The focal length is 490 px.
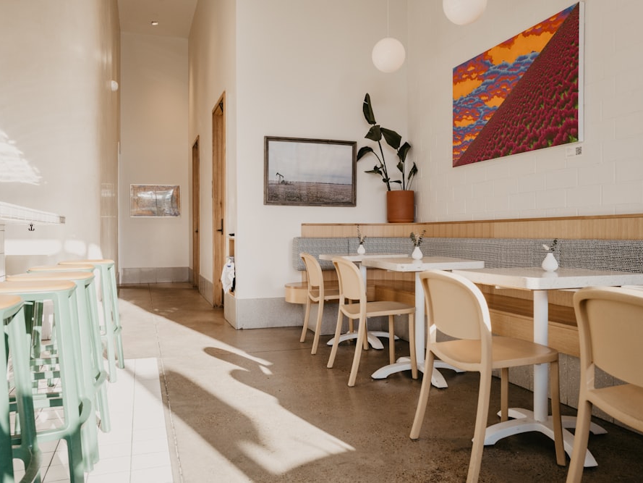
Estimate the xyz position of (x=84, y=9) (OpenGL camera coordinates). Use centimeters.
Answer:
(-243, 239, -510)

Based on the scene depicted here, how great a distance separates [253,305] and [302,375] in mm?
1843

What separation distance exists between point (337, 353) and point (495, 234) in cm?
170

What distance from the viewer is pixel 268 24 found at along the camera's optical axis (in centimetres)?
527

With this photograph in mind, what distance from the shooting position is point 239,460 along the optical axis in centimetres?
219

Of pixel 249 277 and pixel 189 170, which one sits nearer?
pixel 249 277

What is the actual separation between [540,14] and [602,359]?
10.8 ft

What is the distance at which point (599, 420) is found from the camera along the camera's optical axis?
2641 millimetres

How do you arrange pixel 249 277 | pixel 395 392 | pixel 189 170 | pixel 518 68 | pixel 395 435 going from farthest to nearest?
pixel 189 170
pixel 249 277
pixel 518 68
pixel 395 392
pixel 395 435

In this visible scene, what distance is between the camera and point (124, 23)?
9.28 m

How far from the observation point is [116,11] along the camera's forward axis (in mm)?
8237

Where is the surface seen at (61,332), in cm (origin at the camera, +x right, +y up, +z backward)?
(-89, -31, -170)

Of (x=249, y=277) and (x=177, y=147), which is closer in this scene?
(x=249, y=277)

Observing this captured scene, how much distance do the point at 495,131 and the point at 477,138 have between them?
250 millimetres

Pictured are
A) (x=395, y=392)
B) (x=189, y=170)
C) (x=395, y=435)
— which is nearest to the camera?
(x=395, y=435)

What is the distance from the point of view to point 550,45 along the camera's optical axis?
3.78 meters

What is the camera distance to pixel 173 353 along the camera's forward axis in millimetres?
4100

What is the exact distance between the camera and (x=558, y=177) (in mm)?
3725

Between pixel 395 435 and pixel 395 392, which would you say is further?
pixel 395 392

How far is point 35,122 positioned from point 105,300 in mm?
2502

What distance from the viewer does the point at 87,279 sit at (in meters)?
2.32

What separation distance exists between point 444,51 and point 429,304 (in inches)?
145

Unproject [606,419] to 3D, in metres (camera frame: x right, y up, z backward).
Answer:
(1.52, -0.95, -2.64)
